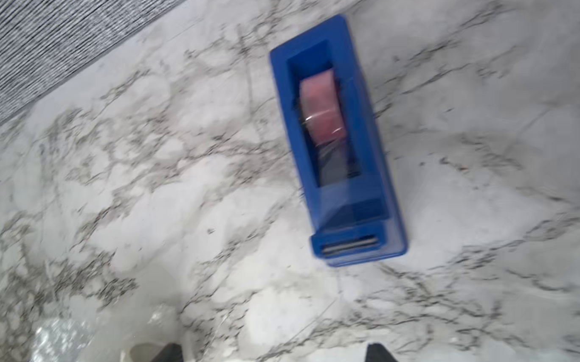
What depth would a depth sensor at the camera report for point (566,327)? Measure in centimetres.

17.1 cm.

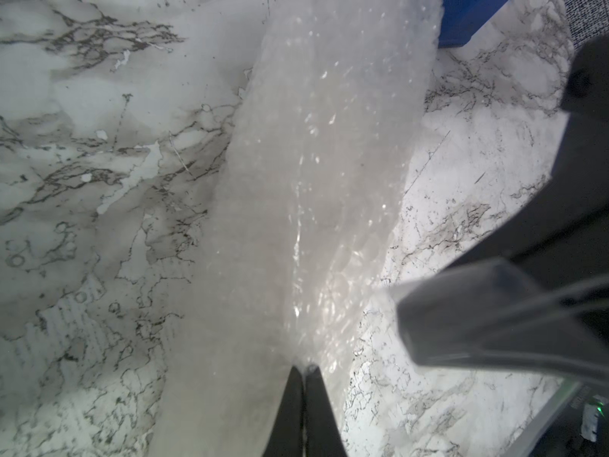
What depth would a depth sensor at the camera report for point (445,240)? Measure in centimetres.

23.5 cm.

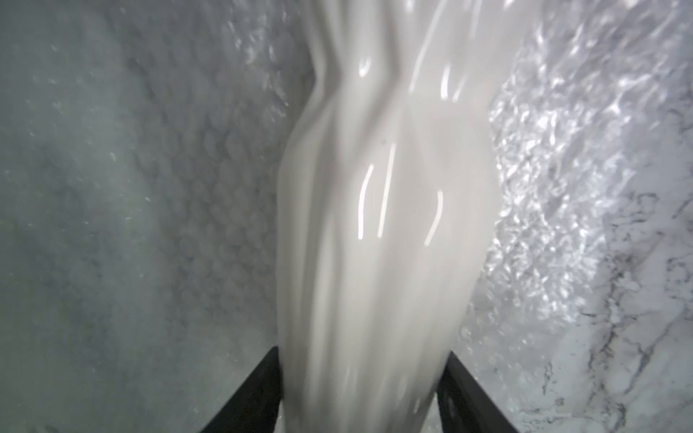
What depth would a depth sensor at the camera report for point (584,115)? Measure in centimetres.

8.5 cm.

